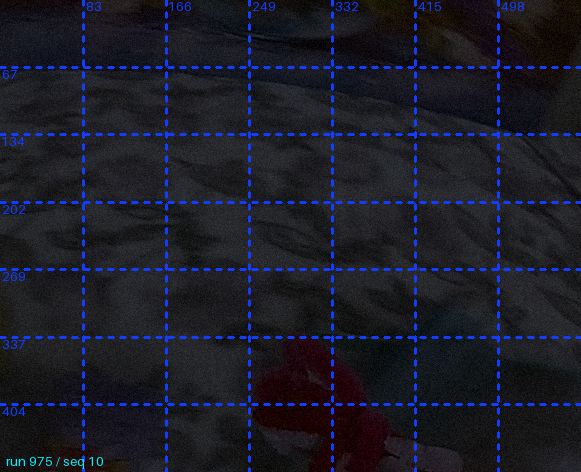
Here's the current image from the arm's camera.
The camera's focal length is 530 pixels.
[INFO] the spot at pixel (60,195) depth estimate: 34.4 cm
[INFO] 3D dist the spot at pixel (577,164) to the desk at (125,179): 43.2 cm
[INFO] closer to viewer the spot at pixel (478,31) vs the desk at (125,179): the desk at (125,179)
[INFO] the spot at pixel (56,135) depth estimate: 40.0 cm
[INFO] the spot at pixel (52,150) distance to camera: 38.7 cm
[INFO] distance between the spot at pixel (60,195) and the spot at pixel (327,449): 30.0 cm
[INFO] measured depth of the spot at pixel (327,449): 11.1 cm
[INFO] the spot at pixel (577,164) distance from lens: 48.9 cm
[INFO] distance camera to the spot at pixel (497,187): 42.8 cm
